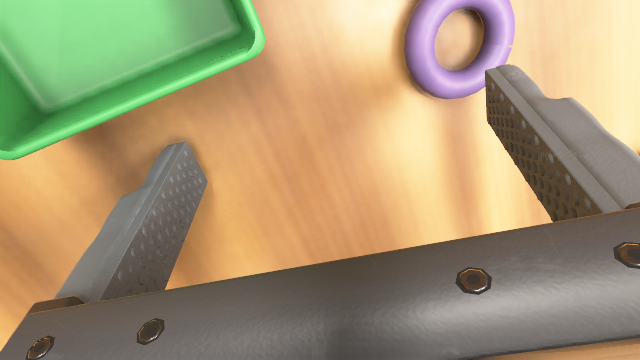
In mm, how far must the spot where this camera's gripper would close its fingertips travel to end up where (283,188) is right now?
41

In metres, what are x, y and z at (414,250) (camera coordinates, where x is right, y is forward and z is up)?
(0.015, 0.065, -0.011)

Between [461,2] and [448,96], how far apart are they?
0.117 ft

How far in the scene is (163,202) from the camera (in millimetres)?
131

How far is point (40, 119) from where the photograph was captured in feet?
0.440

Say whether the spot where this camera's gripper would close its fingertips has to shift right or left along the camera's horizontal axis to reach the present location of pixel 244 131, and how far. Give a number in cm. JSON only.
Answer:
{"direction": "left", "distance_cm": 3.5}

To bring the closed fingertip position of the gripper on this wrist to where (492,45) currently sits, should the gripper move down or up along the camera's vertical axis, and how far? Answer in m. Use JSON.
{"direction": "up", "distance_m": 0.036}

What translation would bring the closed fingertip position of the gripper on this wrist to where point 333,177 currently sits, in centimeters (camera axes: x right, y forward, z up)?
(0.1, 3.2, -1.7)

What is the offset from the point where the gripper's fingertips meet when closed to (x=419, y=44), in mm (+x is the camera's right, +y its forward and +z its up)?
(33, 5, 33)

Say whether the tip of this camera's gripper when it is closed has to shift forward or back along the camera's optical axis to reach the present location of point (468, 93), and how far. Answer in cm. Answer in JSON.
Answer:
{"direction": "forward", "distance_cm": 2.0}

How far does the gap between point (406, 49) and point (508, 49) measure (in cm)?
4.3

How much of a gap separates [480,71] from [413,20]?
0.037m

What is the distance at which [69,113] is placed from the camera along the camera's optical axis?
12.7 centimetres

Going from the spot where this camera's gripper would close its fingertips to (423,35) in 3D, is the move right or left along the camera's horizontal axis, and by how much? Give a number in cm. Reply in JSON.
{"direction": "right", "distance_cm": 3.4}

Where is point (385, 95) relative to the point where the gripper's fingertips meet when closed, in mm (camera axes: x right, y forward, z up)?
(23, 22, 18)

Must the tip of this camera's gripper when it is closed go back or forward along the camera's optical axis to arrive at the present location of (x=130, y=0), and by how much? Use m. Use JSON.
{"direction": "back", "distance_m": 0.018}

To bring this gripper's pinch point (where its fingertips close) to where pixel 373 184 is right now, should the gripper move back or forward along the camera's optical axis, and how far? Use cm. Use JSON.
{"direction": "forward", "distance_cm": 3.9}

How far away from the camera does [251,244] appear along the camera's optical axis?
0.613ft

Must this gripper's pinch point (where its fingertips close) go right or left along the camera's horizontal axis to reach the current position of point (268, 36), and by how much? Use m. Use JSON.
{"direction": "left", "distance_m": 0.024}

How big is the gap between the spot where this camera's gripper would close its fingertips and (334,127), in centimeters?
2.3
